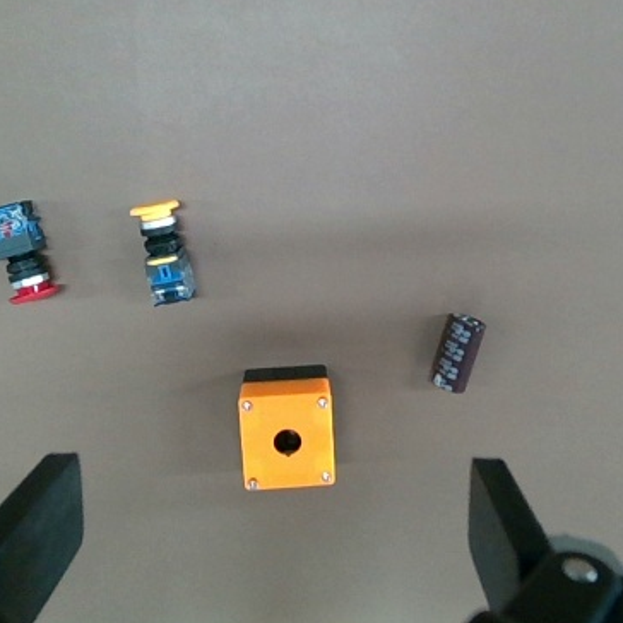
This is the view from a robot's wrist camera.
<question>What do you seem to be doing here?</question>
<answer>I seem to be getting ready to pick up one of the parts laid out on the grey surface.</answer>
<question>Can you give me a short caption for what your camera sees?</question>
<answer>Electrical parts beneath an open gripper</answer>
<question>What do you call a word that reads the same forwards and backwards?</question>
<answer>A palindrome</answer>
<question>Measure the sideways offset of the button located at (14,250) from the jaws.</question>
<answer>Left by 23.0 cm.</answer>
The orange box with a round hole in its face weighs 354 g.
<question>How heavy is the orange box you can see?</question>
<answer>The orange box weighs 354 g.</answer>
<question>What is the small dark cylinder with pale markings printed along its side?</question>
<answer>It looks like an electrolytic capacitor.</answer>
